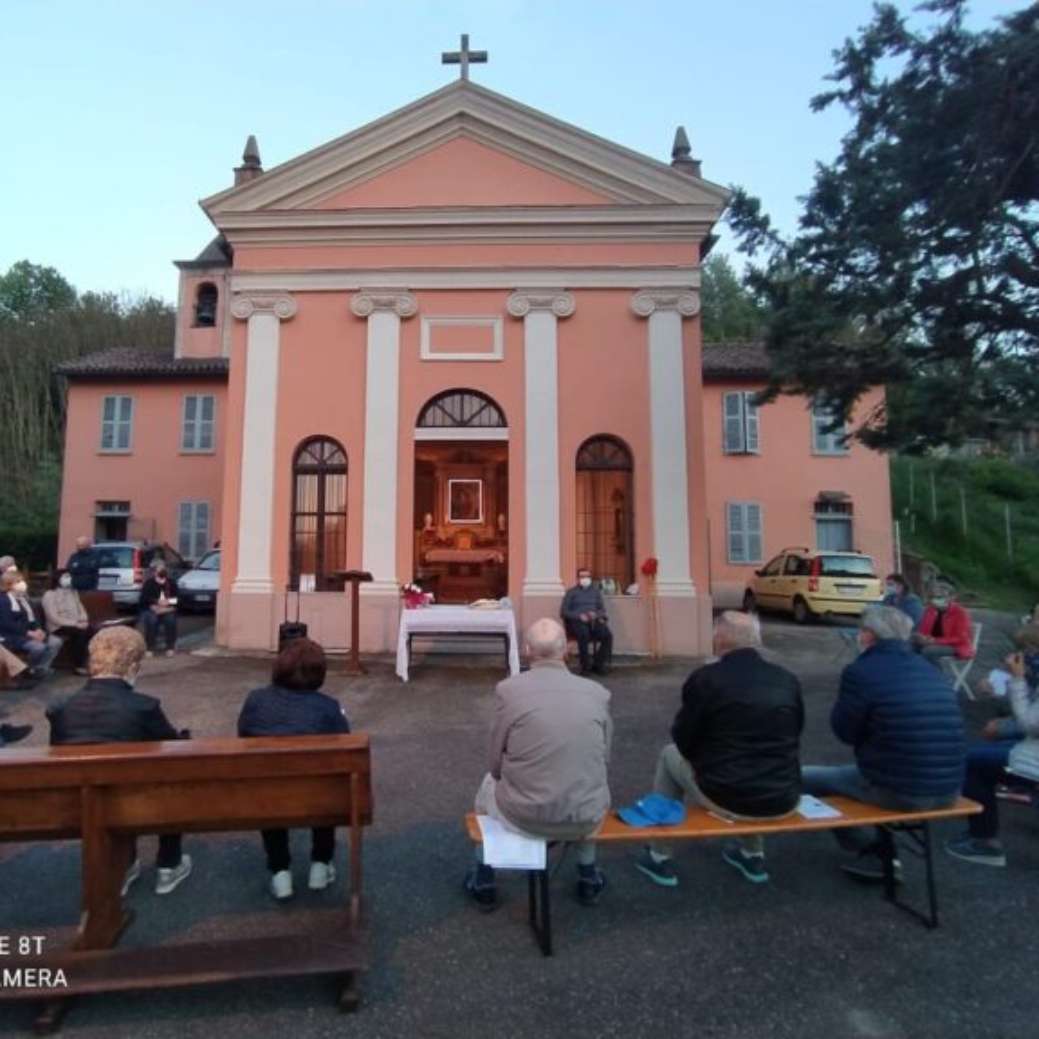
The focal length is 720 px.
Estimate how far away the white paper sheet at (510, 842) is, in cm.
308.2
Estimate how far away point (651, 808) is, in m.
3.42
